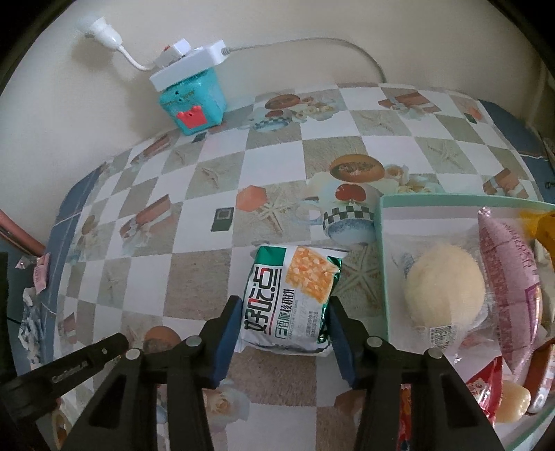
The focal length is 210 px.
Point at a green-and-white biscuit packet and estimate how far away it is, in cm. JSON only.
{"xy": [291, 288], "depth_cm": 11.7}
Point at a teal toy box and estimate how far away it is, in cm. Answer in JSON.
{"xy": [192, 108], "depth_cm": 23.7}
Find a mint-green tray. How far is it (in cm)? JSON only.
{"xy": [381, 243], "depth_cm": 12.3}
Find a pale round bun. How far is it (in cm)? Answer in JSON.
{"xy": [444, 291], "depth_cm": 8.8}
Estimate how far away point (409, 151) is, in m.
0.182
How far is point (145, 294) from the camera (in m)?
0.177
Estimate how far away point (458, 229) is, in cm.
13.4
